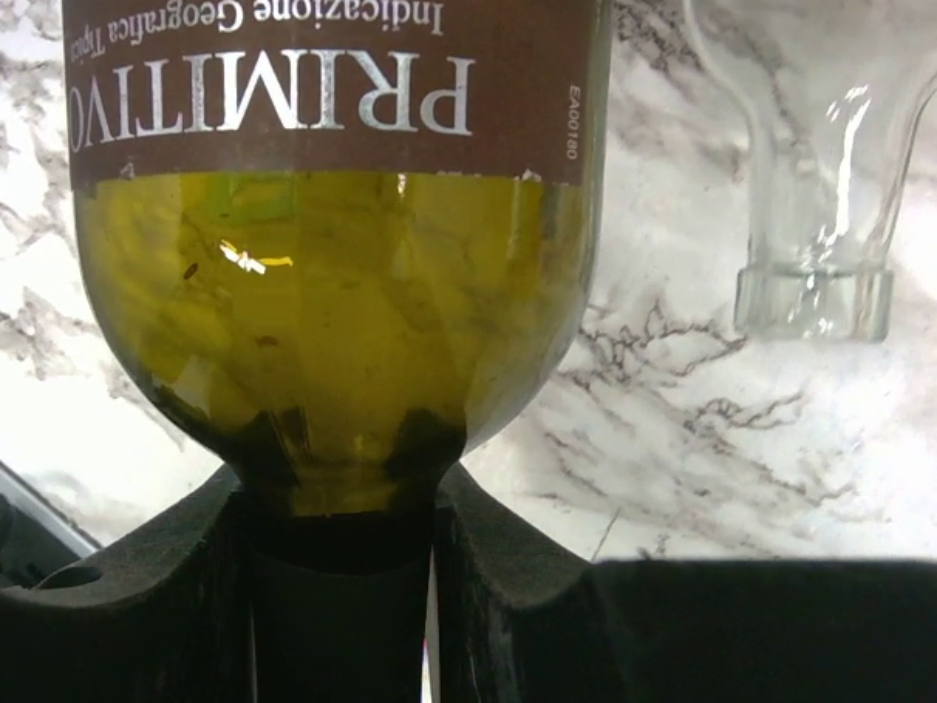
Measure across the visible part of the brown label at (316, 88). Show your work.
True span ~ 7.1 cm
Opposite edges: (68, 88), (585, 88)
Span in the image = 585 - 68 = 517 px
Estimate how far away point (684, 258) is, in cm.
22.1
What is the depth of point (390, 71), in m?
0.078
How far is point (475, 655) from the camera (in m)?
0.072
